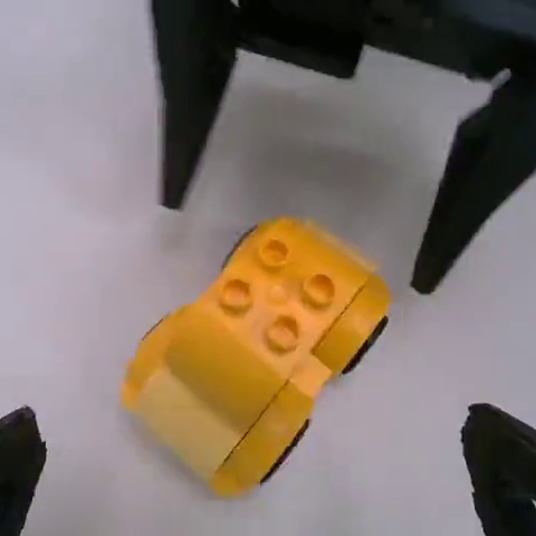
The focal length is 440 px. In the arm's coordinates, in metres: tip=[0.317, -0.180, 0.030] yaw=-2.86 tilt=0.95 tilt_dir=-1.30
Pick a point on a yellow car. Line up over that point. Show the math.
Yellow car: pixel (254, 346)
Spot straight below the gripper: (253, 446)
Offset right in the image: about 0.001 m
Offset up in the image: about 0.024 m
Image right, in the arm's axes = (cos(yaw), sin(yaw)) = (cos(-2.86), sin(-2.86)) = (-0.961, -0.278)
Image up, in the arm's axes = (-sin(yaw), cos(yaw)) = (0.278, -0.961)
Move = offset right * image right + offset up * image up = 0.001 * (-0.961, -0.278) + 0.024 * (0.278, -0.961) = (0.006, -0.023) m
Goal = tip + move = (0.317, -0.180) + (0.006, -0.023) = (0.323, -0.203) m
Distance to move = sqrt(0.006^2 + (-0.023)^2) = 0.024 m
Already lined up (within 0.02 m)? 0.024 >= 0.02, so no
